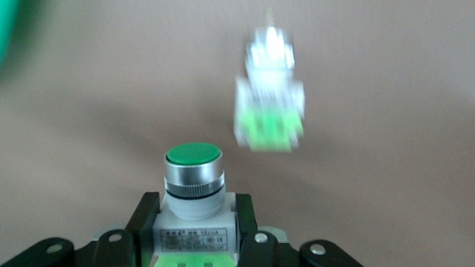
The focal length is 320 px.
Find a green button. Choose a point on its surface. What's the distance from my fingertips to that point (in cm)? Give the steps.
Where the fingertips would meet: pixel (196, 212), depth ≈ 16.4 cm
Green button: pixel (189, 153), depth ≈ 15.0 cm
Forward = object depth - fingertip depth = 15.0 - 16.4 = -1.4 cm
Right of the fingertips ≈ -0.2 cm
Down from the fingertips ≈ -3.3 cm
Distance = √(forward² + right² + down²) = √((-1.4)² + (-0.2)² + (-3.3)²) = 3.6 cm
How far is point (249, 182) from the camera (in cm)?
21.6
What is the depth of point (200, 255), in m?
0.140
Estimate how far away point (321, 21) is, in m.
0.202
